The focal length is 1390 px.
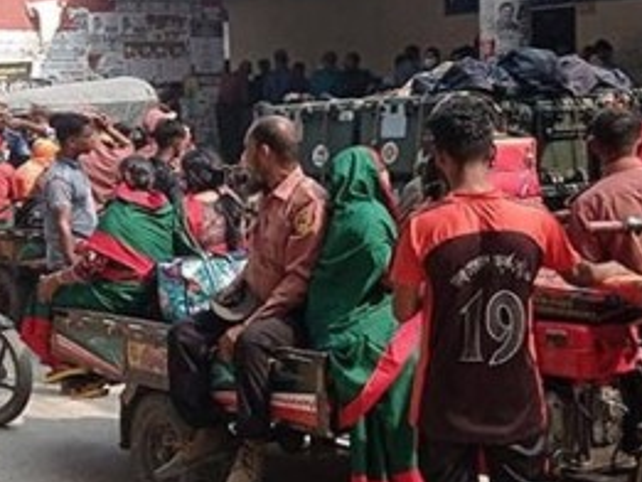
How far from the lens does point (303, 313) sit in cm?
545

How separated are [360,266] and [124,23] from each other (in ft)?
61.1

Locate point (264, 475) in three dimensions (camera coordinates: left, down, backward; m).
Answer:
(0.26, 1.08, -6.45)

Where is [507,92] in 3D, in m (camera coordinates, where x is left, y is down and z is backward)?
(-1.14, -0.92, -8.61)

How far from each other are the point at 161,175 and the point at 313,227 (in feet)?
6.50

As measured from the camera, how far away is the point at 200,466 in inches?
227

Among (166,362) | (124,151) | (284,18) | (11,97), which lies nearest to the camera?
(166,362)

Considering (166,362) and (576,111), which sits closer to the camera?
(166,362)

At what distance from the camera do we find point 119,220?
6.62 m

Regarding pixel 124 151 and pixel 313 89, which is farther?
pixel 313 89

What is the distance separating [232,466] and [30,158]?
20.5 ft

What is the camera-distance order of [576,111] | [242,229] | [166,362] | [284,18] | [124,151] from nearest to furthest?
[166,362] < [242,229] < [576,111] < [124,151] < [284,18]

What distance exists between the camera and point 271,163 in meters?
5.57

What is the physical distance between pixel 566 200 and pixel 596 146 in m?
2.80

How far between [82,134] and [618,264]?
4096 millimetres

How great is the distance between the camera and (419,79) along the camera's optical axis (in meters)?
9.20

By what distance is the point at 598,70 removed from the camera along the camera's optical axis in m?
9.26

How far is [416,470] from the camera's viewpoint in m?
5.00

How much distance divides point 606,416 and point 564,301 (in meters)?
0.43

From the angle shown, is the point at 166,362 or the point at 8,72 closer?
the point at 166,362

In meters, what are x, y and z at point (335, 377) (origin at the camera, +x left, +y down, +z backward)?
(-0.05, 0.50, -5.12)

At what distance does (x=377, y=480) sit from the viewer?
16.3 feet

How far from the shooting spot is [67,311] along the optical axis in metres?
6.75
